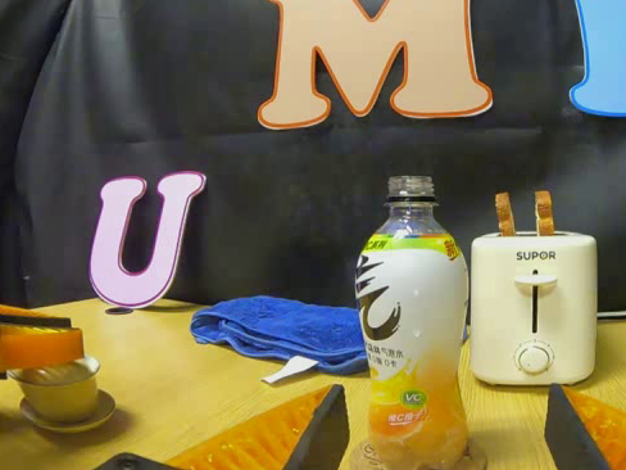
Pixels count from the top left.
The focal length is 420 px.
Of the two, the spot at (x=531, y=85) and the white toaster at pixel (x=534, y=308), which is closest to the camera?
white toaster at pixel (x=534, y=308)
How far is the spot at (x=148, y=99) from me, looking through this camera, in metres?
0.862
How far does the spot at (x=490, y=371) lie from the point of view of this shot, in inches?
14.3
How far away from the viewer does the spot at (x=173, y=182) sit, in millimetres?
843
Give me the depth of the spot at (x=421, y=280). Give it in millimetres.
207
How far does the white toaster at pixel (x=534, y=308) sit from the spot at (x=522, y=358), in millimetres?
56
